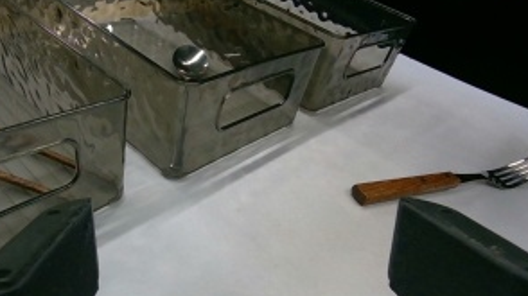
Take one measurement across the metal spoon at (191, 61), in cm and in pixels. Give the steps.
Real size ≈ 3.3 cm
Edges: (173, 61), (207, 61)
Size in pixels = 207 − 173 = 34 px
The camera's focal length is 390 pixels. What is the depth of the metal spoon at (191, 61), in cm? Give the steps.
Depth = focal length × real size / size in pixels = 390 × 3.3 / 34 = 37.9 cm
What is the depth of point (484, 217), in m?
0.305
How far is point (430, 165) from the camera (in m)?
0.347
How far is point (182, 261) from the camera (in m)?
0.224
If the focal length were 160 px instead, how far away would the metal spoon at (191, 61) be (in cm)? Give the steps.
Depth = focal length × real size / size in pixels = 160 × 3.3 / 34 = 15.5 cm
